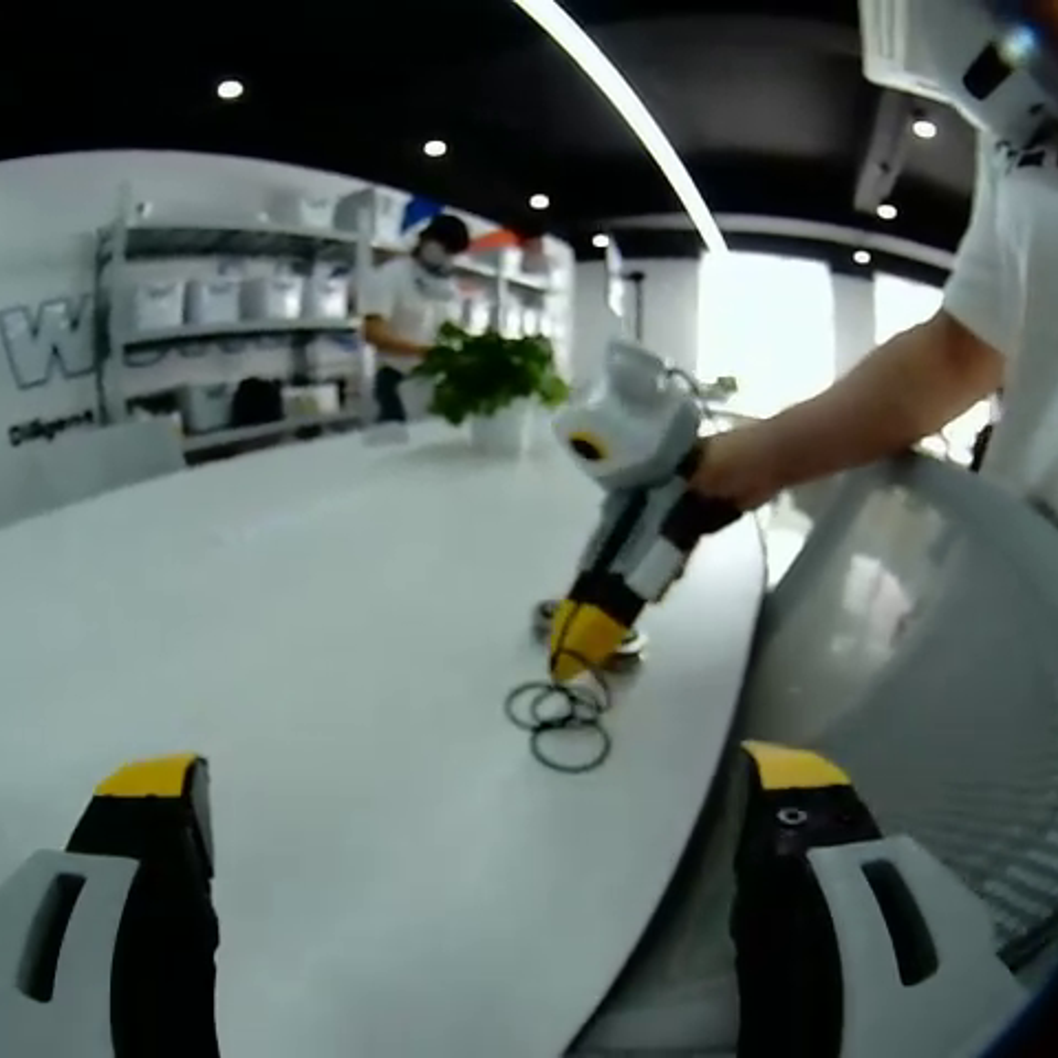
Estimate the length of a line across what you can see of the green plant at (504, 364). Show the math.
Real size ≈ 27.6 cm
Edges: (429, 378), (551, 356)
Size in pixels = √((551 - 429)² + (378 - 356)²) = 124 px
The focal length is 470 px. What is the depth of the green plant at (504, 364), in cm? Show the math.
Depth = focal length · real size / size in pixels = 470 · 27.6 / 124 = 104.6 cm
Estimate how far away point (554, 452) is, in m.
1.058
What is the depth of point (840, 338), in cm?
345.2
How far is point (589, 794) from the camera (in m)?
0.211
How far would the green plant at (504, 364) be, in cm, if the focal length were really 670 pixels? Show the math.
Depth = focal length · real size / size in pixels = 670 · 27.6 / 124 = 149.1 cm
